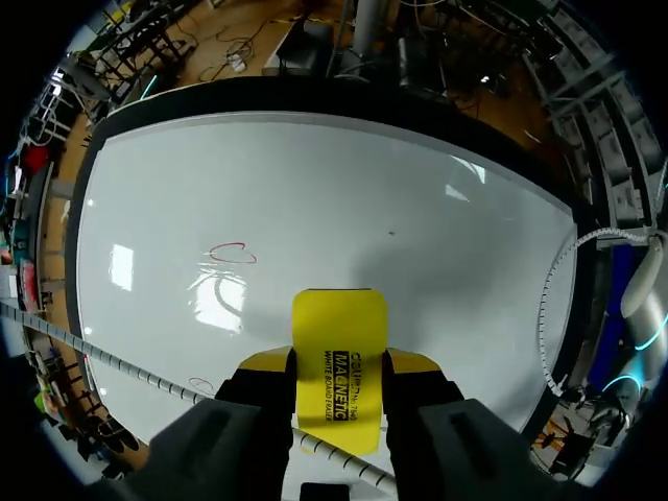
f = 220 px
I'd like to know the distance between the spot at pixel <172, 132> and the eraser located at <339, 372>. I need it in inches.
12.5 inches
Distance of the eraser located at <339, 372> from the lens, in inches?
3.7 inches
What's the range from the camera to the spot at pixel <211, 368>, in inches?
7.3 inches
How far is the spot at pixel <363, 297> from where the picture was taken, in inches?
4.0 inches
